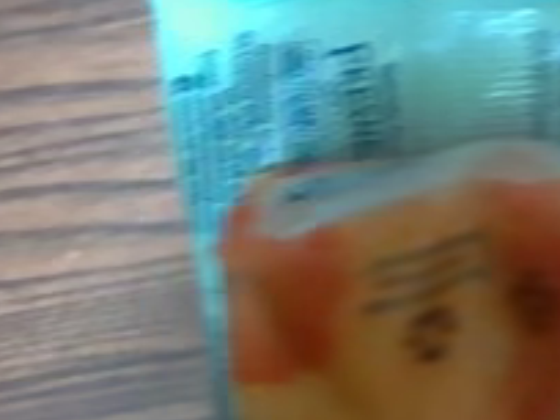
Input: Please report the distance between the lens and the surface at <37, 53>.
Output: 20.9 centimeters
Input: From this vantage point, how far off is the surface at <56, 144>?
Output: 21.1 centimeters
Input: What's the z-distance of the surface at <500, 20> from the camera?
Output: 8.5 centimeters
Input: So how far is the surface at <37, 53> from the surface at <1, 97>?
Output: 1.2 centimeters
Input: Which is closer: the surface at <61, 174>, the surface at <308, 94>?
Output: The surface at <308, 94>
Input: What's the camera depth reading for the surface at <1, 97>?
Output: 21.1 centimeters
